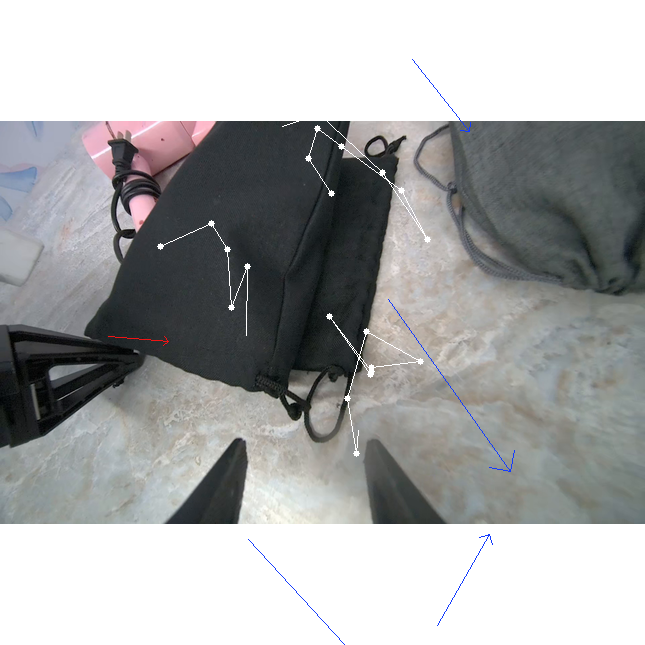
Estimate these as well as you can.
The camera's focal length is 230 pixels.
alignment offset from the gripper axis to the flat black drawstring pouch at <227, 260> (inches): 2.5 to the left, 2.0 up
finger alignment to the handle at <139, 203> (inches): 7.9 to the left, 3.4 up
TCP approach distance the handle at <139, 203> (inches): 9.1
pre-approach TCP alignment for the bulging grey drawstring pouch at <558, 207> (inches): 6.2 to the right, 3.3 up
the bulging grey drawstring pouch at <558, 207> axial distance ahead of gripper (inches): 3.8
